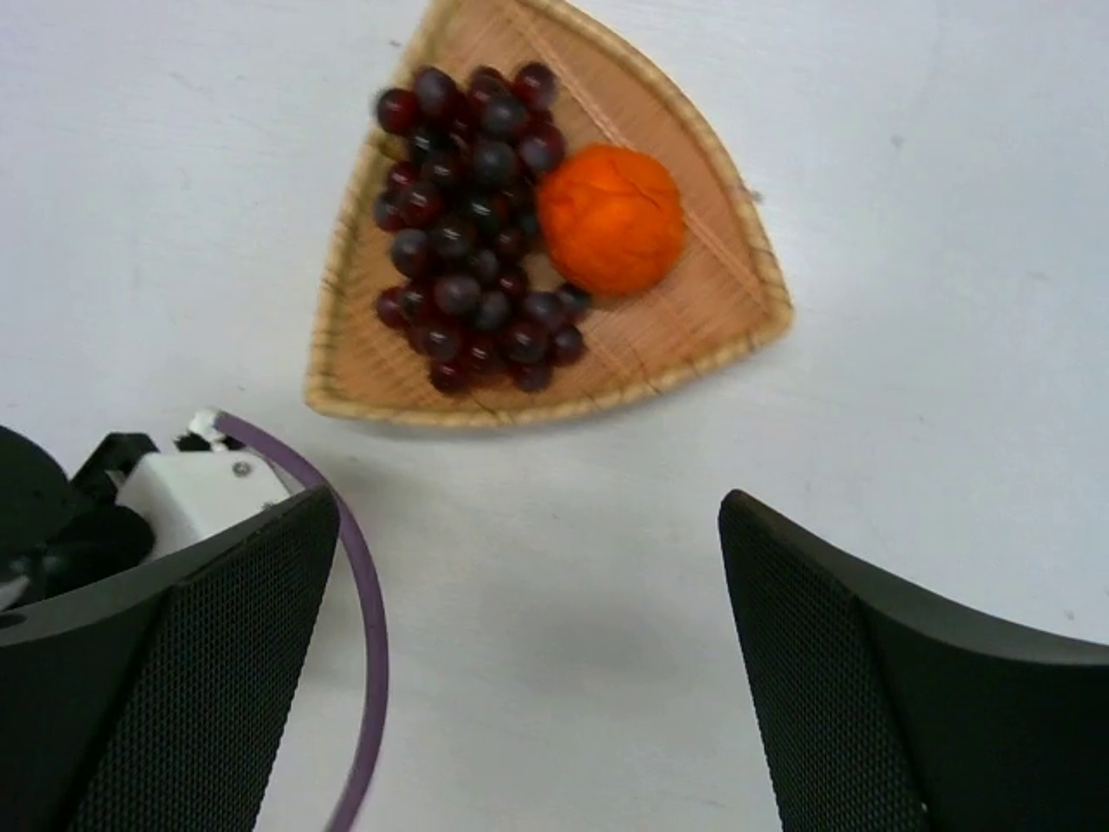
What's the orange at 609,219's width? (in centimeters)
Best guess: 6.3 centimeters.

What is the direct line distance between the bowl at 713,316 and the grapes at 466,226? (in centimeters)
~12.2 centimeters

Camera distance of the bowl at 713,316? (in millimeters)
Maybe 321 millimeters.

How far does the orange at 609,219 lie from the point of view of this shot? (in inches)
That's 11.2 inches.

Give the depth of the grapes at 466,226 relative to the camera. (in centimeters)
About 28.0 centimeters.

